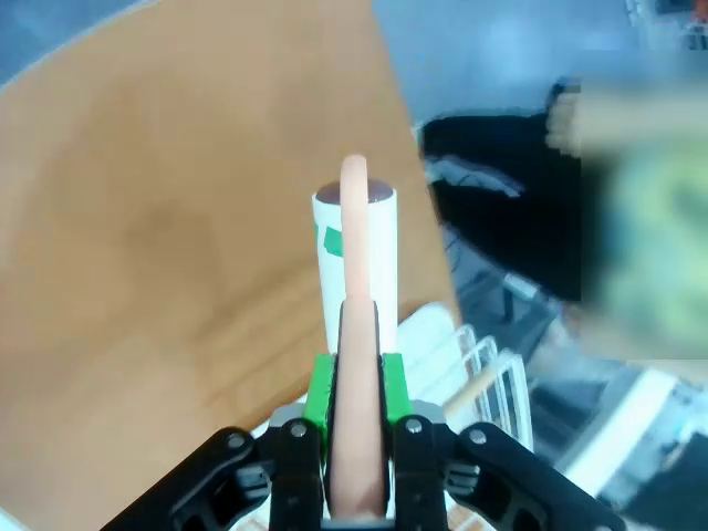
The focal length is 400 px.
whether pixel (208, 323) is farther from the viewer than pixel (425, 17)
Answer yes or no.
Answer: no
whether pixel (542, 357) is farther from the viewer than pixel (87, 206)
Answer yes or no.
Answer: yes
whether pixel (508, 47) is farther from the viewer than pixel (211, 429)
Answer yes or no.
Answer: yes
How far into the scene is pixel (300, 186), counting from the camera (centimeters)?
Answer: roughly 33.2 centimeters
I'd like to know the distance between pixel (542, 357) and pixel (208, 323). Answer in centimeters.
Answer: roughly 147.8 centimeters
